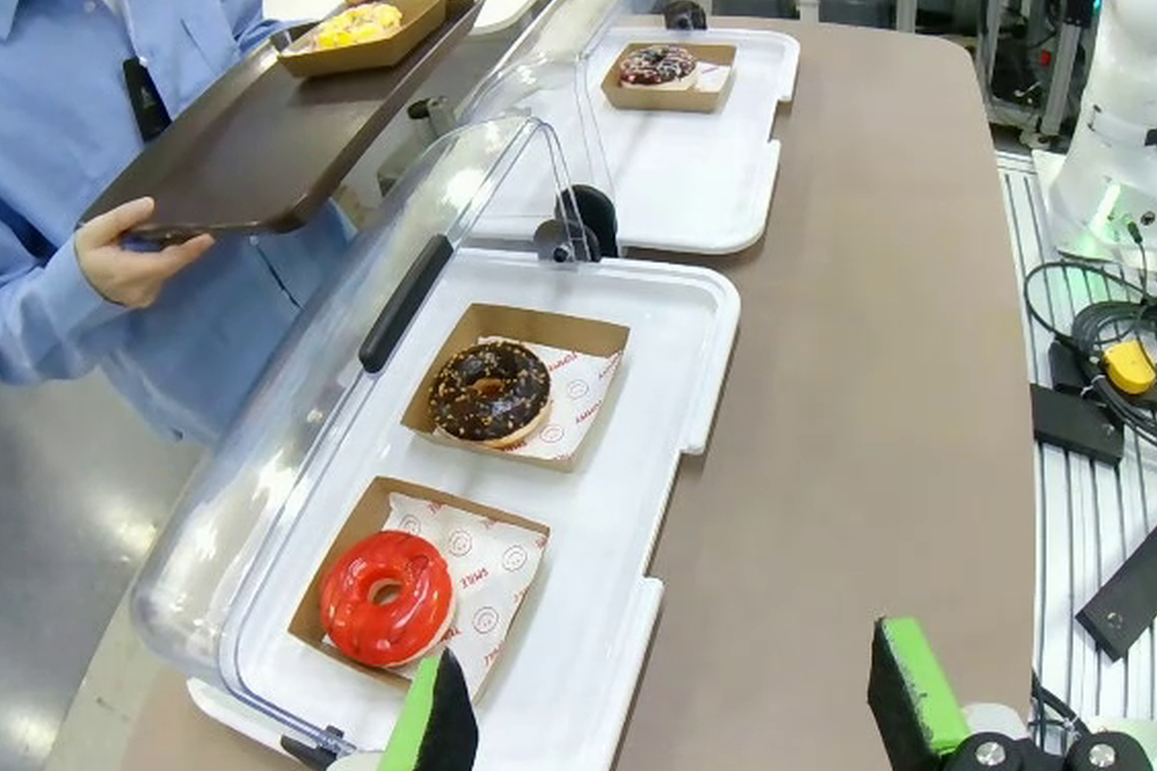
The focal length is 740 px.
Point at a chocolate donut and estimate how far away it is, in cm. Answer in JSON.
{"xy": [491, 390], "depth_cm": 55.0}
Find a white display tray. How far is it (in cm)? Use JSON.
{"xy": [554, 702], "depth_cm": 43.2}
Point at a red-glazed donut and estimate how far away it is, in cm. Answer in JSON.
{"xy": [390, 632], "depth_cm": 44.0}
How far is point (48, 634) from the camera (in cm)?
149.6
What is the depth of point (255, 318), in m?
0.709
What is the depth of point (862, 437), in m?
0.520
